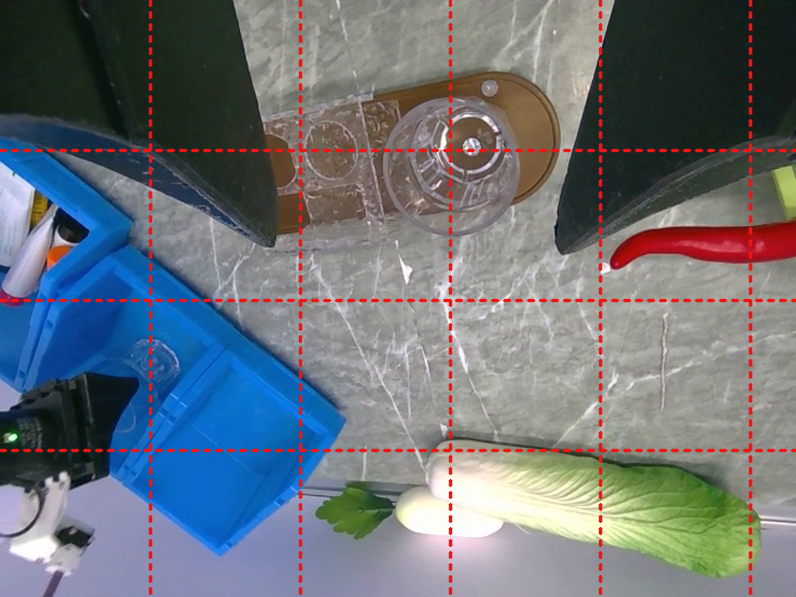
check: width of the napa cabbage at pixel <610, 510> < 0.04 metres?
No

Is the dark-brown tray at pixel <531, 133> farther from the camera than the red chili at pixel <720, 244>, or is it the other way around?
The dark-brown tray

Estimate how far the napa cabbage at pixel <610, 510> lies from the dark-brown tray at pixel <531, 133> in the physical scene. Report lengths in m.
Approximately 0.345 metres

